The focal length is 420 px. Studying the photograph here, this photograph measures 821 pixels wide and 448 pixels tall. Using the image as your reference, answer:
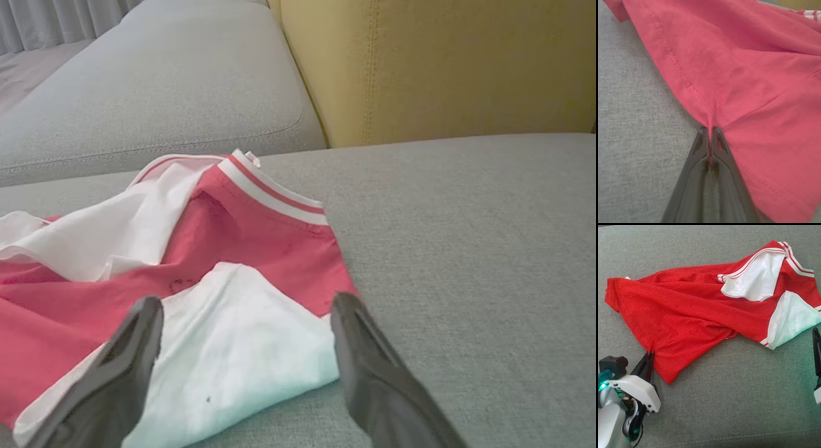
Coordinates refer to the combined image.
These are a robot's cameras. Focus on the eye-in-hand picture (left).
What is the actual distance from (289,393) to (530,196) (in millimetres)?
237

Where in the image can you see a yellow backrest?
[442, 28]

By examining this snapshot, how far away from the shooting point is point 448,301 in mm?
230

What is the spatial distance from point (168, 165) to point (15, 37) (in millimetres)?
4078

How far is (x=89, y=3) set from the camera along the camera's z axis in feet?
10.787

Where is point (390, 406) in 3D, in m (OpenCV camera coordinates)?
(0.017, 0.033, 0.075)

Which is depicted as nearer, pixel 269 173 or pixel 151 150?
pixel 269 173

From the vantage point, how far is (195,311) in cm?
19.9

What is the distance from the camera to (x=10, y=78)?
2565mm

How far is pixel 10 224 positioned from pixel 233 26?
956mm

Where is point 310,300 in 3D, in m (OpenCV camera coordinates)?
(0.006, 0.041, 0.223)

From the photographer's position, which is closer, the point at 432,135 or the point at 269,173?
the point at 269,173

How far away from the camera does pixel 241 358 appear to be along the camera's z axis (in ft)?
0.599

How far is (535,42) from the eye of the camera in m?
0.489

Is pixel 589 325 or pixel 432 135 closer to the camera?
pixel 589 325

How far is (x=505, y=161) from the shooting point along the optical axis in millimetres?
374

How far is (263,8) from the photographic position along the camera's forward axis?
4.583 ft

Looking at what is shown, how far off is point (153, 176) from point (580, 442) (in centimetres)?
26.6
